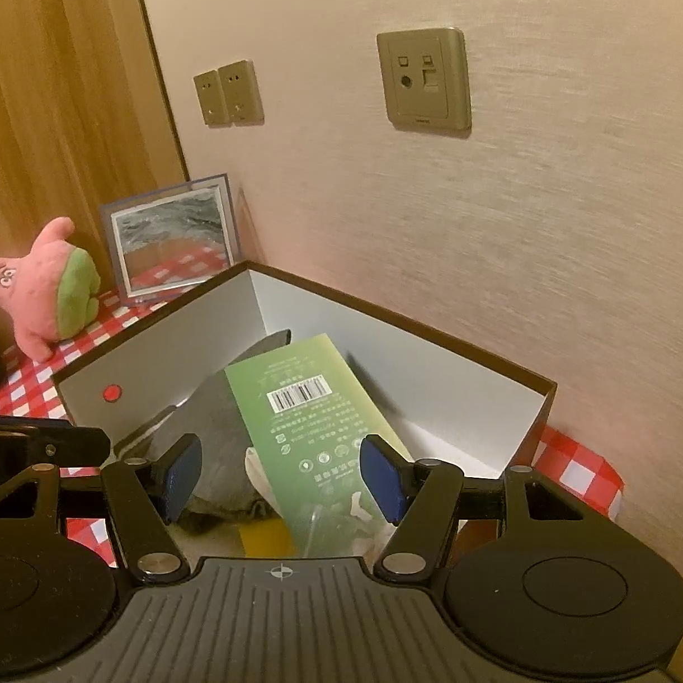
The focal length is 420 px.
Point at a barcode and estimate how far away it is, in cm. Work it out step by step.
Location: (300, 393)
Edges: (270, 404), (326, 383)
Size in pixels = sqrt((326 - 270)^2 + (404 - 383)^2) = 60 px
True size ≈ 4.7 cm
Distance from the camera = focal length * true size / size in pixels = 420 * 4.7 / 60 = 32.9 cm
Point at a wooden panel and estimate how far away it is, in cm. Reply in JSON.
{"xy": [3, 124], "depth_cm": 52.3}
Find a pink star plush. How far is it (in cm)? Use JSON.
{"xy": [42, 292], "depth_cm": 57.2}
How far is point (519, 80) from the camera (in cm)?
21.6
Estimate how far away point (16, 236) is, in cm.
61.7
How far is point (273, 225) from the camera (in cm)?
60.6
